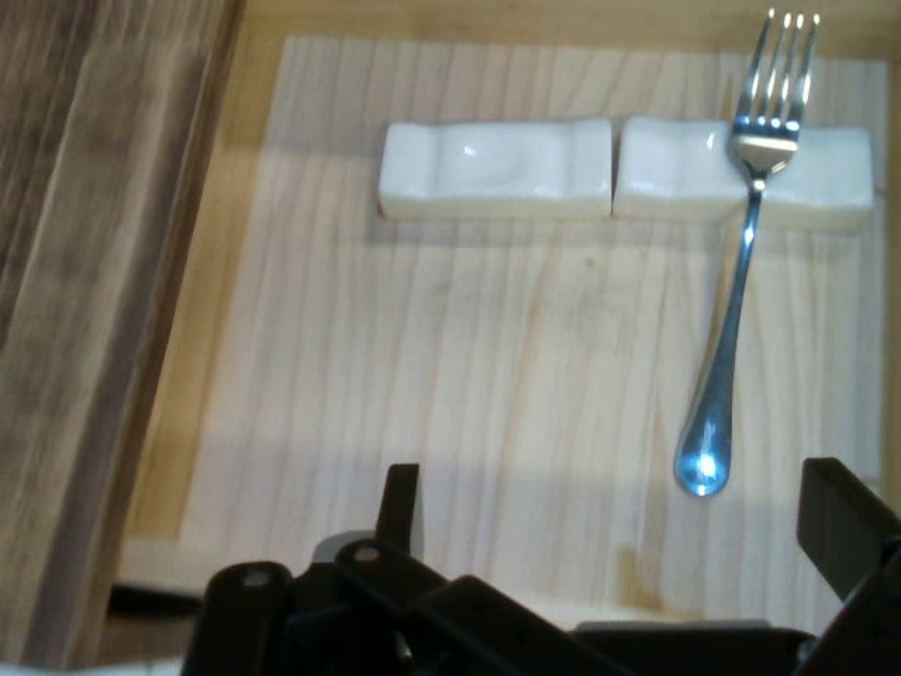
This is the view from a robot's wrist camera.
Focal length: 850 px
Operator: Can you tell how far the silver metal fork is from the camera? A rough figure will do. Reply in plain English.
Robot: Estimated at 36 centimeters.
